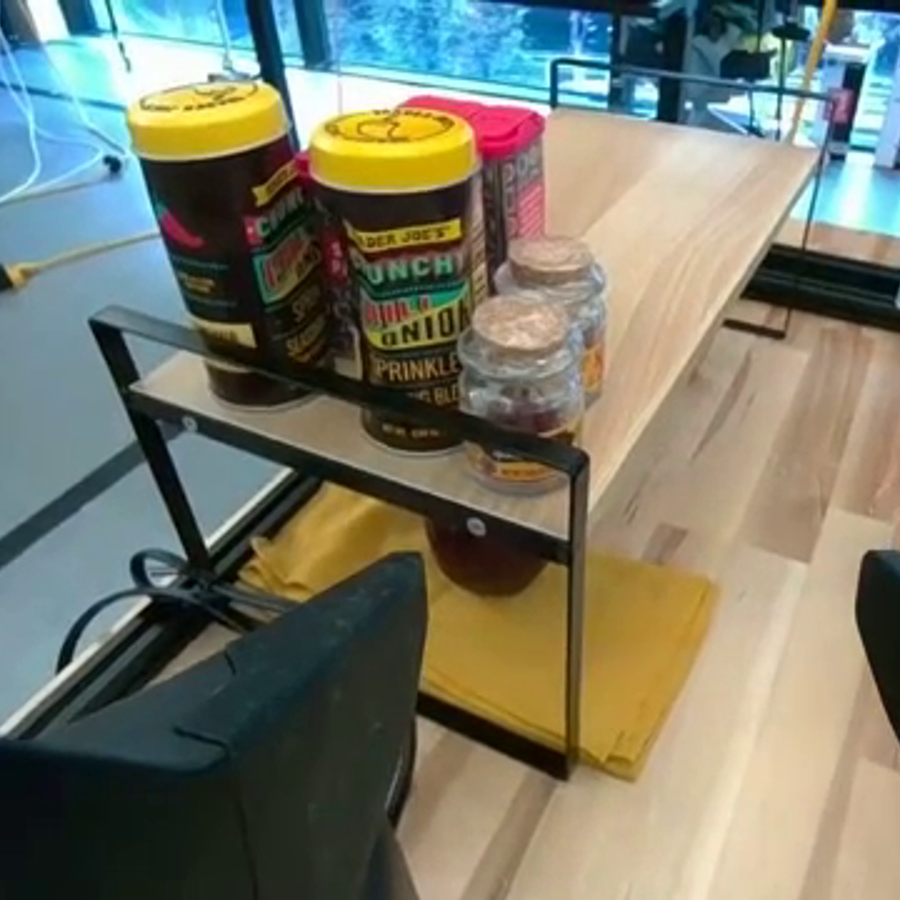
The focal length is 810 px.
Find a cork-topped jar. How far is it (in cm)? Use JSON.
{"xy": [551, 266], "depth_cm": 28.3}
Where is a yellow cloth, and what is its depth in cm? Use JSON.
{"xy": [493, 636], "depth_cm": 40.2}
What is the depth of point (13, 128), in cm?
319.4
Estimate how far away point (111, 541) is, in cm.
153.8
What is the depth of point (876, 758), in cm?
36.1
